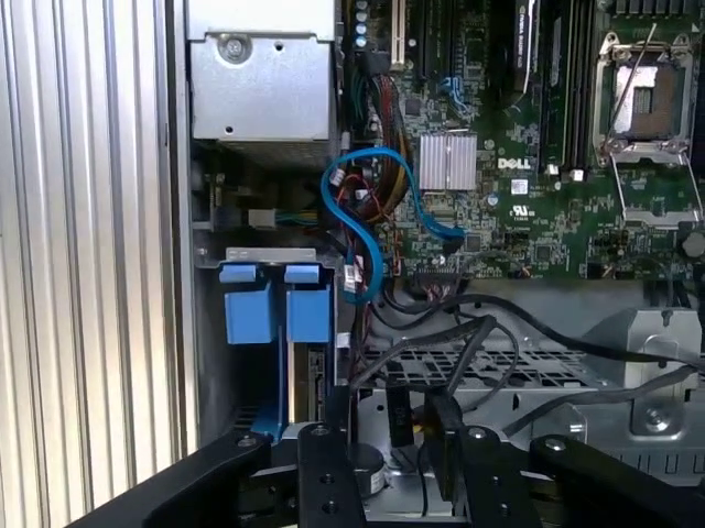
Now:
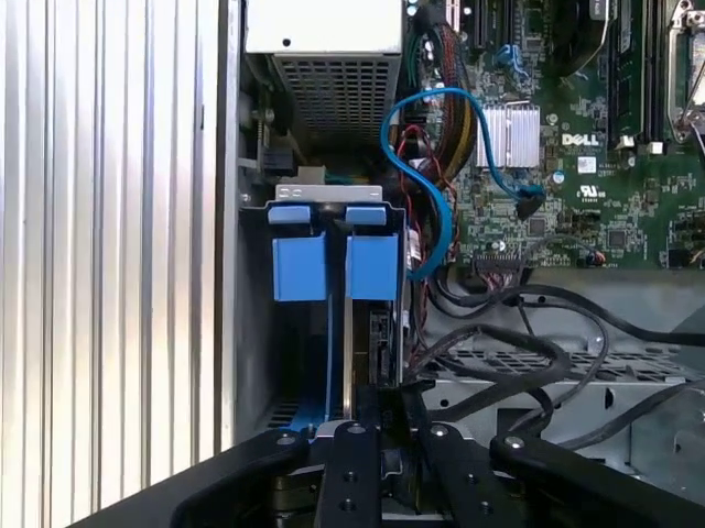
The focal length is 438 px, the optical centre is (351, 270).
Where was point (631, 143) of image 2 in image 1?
[556, 171]
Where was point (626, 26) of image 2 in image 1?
[555, 62]
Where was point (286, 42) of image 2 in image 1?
[229, 129]
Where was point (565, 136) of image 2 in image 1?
[501, 161]
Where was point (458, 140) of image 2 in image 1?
[393, 184]
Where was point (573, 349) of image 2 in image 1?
[502, 347]
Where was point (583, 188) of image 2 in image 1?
[515, 208]
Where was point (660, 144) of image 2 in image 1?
[581, 172]
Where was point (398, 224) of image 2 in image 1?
[328, 280]
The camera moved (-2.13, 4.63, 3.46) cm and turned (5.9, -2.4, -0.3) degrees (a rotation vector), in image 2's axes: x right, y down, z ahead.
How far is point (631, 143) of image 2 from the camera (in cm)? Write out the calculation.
In image 1: (556, 171)
Lens distortion: small
Corrected for the turn = (556, 171) rotated by (-5.9, 2.4, 0.3) degrees = (575, 217)
Disparity in y = 217 - 143 = 74 px
Pixels from centre = 217 - 270 = -53 px
Depth = (focal length · move down - pixels from centre · move ahead) / disparity = (438 · 4.63 - (-53) · 3.46) / 74 = (2027.94 - (-183.38)) / 74 = 2211.32 / 74 = 29.9 cm
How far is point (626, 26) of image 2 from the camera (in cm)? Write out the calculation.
In image 1: (555, 62)
Lens distortion: small
Corrected for the turn = (555, 62) rotated by (-5.9, 2.4, 0.3) degrees = (570, 112)
Disparity in y = 112 - 26 = 86 px
Pixels from centre = 112 - 270 = -158 px
Depth = (focal length · move down - pixels from centre · move ahead) / disparity = (438 · 4.63 - (-158) · 3.46) / 86 = (2027.94 - (-546.68)) / 86 = 2574.62 / 86 = 29.9 cm
